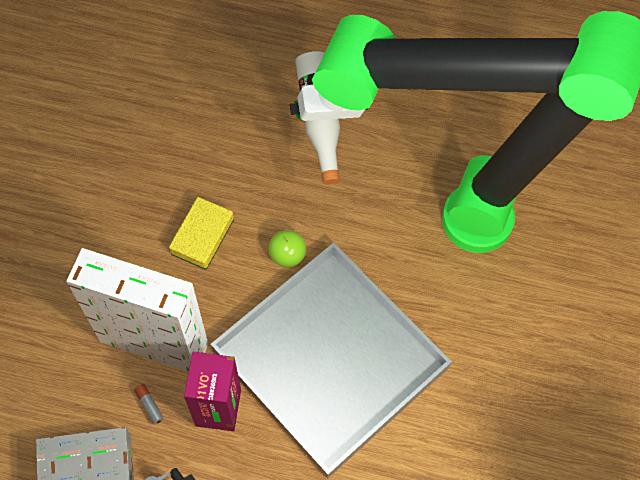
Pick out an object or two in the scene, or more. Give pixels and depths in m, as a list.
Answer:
- tray (331, 358): 1.836 m

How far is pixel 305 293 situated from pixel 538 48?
26.06 inches

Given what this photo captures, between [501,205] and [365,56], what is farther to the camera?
[501,205]

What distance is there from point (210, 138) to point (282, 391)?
52.2 centimetres

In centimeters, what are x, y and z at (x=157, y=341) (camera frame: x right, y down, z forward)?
(-26.6, 16.6, 171.8)

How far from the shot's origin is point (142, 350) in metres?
1.80

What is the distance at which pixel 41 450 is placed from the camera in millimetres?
1711

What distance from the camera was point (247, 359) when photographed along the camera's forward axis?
6.016 feet

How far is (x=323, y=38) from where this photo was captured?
2.12 m

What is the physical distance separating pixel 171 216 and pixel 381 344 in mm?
458

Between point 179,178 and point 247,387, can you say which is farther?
point 179,178

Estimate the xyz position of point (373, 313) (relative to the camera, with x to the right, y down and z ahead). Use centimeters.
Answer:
(9.5, 13.1, 187.2)

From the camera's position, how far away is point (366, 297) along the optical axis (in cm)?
188.4

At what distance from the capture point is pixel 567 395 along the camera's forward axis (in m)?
1.82

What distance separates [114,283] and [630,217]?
97.2cm

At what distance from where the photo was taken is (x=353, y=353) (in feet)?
6.04

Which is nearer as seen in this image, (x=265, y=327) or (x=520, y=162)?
(x=520, y=162)

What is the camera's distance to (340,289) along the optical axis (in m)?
1.89
